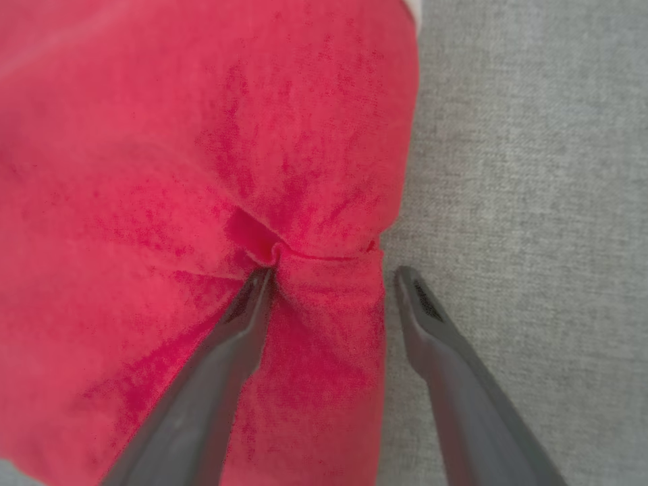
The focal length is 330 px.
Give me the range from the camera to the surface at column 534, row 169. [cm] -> 9.0 cm
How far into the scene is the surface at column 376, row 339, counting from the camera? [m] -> 0.093 m
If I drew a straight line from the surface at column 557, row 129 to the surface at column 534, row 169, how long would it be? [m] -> 0.012 m
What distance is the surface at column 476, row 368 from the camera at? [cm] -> 6.7 cm
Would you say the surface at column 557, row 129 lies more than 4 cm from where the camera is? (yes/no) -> yes
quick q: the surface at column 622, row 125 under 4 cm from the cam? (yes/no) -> no
